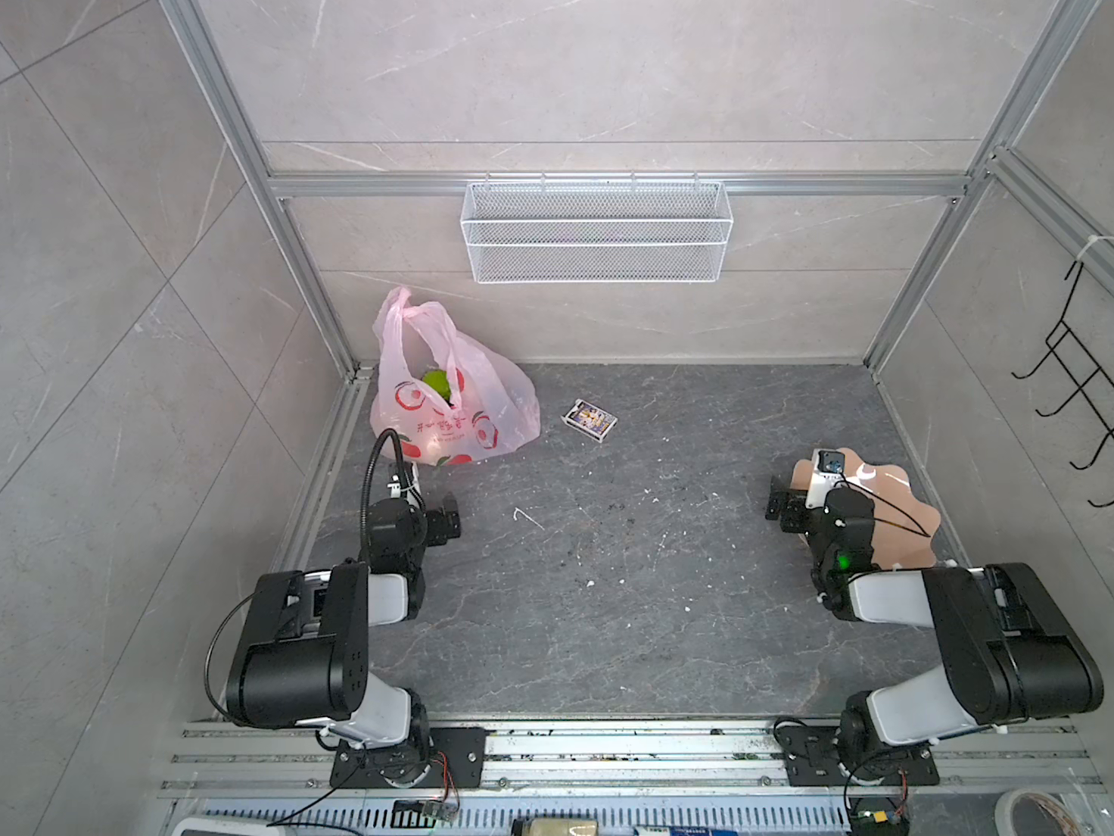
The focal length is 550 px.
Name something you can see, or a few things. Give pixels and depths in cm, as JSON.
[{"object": "aluminium base rail", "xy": [472, 768], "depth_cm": 73.9}]
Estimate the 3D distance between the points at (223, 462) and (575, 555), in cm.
57.6
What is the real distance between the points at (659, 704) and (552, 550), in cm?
29.0
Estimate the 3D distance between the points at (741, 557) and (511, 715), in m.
0.441
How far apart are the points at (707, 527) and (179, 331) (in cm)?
86.3
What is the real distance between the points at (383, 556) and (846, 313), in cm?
101.8
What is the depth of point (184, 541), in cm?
77.4
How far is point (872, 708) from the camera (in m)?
0.649
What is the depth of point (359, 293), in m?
1.129
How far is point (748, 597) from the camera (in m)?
0.899
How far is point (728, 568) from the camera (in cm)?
93.5
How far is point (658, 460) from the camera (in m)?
1.068
